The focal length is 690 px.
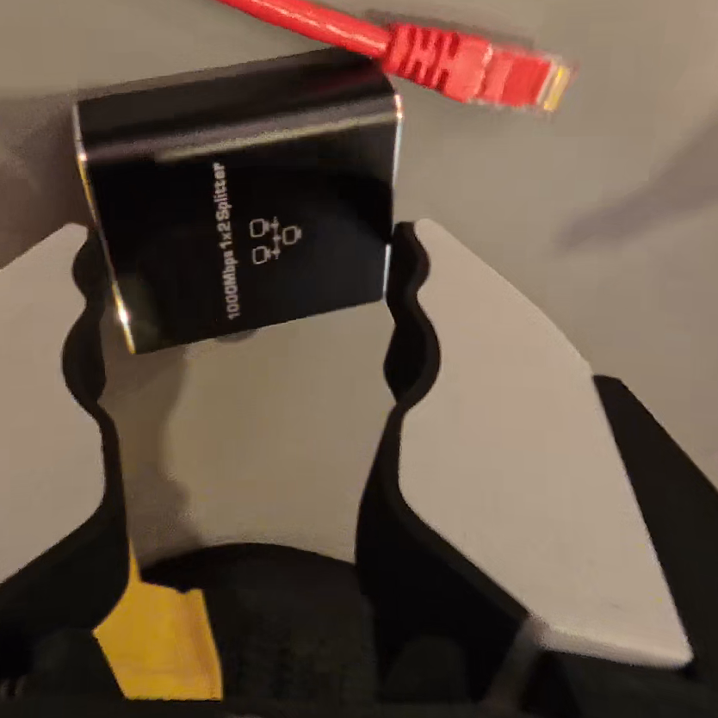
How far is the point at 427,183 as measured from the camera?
0.163 m

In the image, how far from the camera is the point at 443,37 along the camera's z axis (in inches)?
5.06

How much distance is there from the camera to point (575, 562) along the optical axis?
0.244ft

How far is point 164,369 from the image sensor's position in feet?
0.579

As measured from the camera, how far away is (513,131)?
0.529 feet

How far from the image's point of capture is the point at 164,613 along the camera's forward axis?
19.6 cm

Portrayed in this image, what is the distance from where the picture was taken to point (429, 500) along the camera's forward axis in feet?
0.255

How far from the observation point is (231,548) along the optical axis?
0.823 ft

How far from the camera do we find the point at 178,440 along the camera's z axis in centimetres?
20.0
